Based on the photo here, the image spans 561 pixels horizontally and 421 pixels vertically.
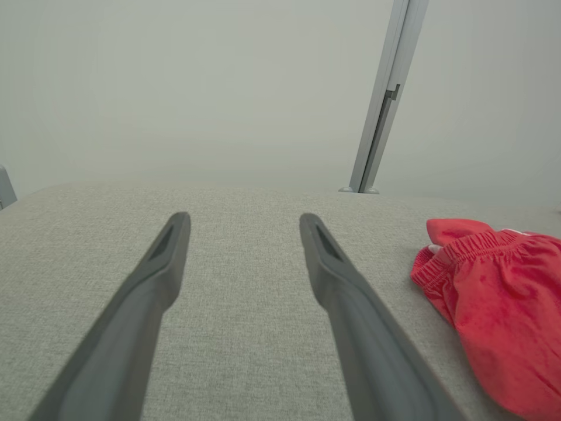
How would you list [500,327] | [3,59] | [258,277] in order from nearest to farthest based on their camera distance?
1. [500,327]
2. [258,277]
3. [3,59]

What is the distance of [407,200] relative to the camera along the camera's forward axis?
0.472 meters

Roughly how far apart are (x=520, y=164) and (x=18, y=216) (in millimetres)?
1067

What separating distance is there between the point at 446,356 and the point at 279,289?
13.8cm

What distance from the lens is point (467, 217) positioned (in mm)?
435

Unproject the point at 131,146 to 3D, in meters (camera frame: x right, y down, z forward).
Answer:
(-0.392, -0.168, 0.711)

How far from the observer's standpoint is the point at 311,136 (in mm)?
715

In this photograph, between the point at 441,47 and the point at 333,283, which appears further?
the point at 441,47

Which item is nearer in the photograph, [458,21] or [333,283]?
[333,283]

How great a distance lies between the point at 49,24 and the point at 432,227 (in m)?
0.831

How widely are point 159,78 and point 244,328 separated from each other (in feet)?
2.041

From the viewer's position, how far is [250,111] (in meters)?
0.677

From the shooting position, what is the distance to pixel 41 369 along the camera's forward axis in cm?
18.0

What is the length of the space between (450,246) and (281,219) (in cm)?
19.1

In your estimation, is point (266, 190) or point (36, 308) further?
point (266, 190)

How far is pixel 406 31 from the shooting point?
613mm

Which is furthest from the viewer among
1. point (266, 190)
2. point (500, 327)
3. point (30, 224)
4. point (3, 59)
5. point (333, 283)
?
point (3, 59)

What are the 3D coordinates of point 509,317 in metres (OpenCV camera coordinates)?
(0.156, 0.073, 0.206)

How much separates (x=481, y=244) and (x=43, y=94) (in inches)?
35.37

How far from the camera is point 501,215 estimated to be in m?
0.461

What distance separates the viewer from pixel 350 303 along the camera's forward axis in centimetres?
7.1

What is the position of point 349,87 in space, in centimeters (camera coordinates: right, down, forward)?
(15.6, -28.2, 66.0)

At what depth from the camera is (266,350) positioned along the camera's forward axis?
217mm
